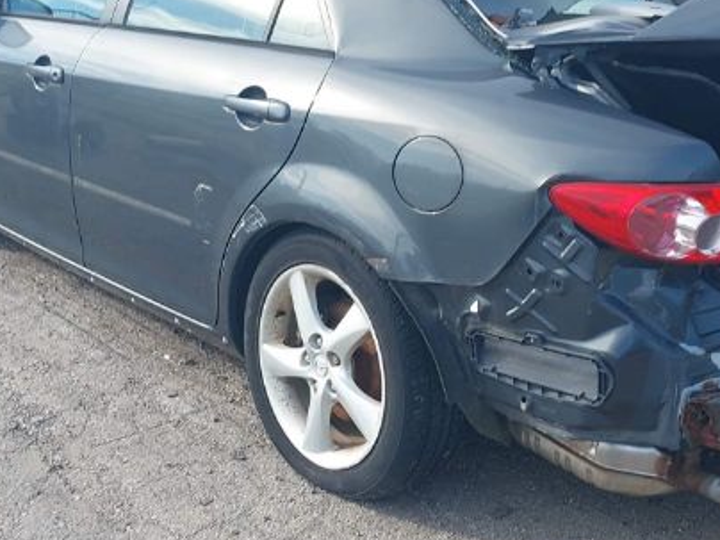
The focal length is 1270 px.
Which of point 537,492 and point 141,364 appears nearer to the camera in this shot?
point 537,492

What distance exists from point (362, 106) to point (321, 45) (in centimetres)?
32

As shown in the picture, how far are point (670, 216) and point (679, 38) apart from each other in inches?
17.1

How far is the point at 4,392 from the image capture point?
429cm

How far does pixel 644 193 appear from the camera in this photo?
2.88m

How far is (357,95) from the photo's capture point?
3343 mm

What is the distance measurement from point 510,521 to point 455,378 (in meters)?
0.55

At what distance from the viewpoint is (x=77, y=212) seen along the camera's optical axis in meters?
4.41

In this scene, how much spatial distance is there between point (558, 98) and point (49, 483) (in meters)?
1.82

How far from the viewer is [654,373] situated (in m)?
2.87

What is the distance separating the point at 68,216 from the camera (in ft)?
14.7

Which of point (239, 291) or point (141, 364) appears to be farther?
point (141, 364)

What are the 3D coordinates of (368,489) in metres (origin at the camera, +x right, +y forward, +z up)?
(0.02, 3.47, -0.60)

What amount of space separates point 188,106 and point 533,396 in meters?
1.44

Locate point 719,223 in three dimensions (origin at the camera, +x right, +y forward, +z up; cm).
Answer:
(84, 293, 11)

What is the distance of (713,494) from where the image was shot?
9.78ft

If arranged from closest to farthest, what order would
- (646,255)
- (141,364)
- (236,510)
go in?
1. (646,255)
2. (236,510)
3. (141,364)

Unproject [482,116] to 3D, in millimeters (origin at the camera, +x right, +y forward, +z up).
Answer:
(298, 3088, 374)

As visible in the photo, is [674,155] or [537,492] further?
[537,492]

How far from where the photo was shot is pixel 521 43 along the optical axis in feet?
10.5

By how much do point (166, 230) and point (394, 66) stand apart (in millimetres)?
1018

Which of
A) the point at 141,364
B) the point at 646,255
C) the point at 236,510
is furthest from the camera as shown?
the point at 141,364

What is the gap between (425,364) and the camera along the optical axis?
3.26 m
